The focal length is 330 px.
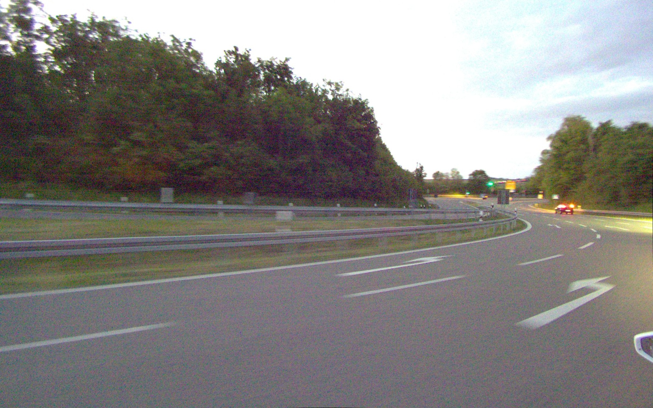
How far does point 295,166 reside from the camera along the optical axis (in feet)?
94.2

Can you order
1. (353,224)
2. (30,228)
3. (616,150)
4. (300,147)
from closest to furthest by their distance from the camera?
1. (30,228)
2. (353,224)
3. (300,147)
4. (616,150)

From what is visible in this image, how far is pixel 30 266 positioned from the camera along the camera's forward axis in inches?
303

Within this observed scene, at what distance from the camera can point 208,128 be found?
28.7 m

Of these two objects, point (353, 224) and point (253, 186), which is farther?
point (253, 186)

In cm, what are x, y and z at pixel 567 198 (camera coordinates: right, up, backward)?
(5310, 178, -7447)

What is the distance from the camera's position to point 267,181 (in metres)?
27.9

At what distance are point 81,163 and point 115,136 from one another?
282 centimetres

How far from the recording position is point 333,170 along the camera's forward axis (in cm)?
3259

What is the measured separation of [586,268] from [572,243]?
23.1 feet

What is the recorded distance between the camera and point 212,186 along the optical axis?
85.0ft

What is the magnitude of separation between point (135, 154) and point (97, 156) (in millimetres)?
2682

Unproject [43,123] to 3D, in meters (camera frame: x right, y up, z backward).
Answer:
(-21.13, 5.87, -24.79)

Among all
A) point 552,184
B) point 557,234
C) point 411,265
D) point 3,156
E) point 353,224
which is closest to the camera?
point 411,265

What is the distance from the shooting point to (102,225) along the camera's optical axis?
10596 mm

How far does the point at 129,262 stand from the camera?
23.5 feet

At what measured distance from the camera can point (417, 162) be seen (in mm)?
78495

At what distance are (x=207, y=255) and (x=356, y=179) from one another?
26.2 m

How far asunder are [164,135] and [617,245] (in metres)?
26.0

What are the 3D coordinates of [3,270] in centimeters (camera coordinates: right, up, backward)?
(-590, -112, -607)

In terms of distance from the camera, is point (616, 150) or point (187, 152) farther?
point (616, 150)

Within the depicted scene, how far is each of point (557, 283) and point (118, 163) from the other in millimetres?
26573

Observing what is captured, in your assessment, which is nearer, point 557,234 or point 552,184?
point 557,234
